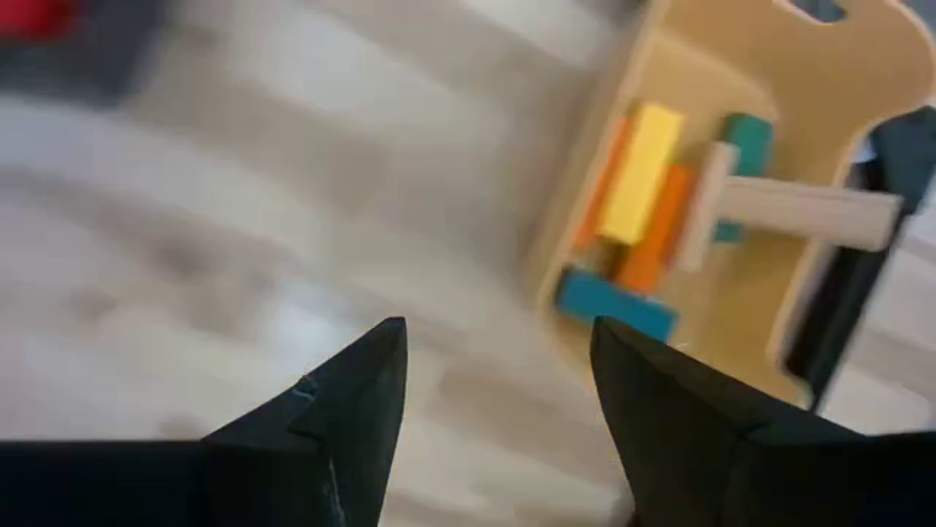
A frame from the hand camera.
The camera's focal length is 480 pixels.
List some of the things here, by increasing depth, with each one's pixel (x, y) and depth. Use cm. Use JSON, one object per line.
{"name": "black plastic part", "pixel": [101, 60], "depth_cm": 21.3}
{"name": "wooden toy hammer", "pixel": [840, 217], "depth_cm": 22.8}
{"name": "wooden box", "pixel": [822, 88], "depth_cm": 23.2}
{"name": "yellow block", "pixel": [642, 169], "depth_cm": 23.7}
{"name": "blue block", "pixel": [582, 296], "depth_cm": 24.8}
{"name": "orange block", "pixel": [644, 264], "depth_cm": 25.5}
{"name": "green block", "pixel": [752, 135], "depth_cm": 26.3}
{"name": "black plastic part", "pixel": [904, 164], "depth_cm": 27.9}

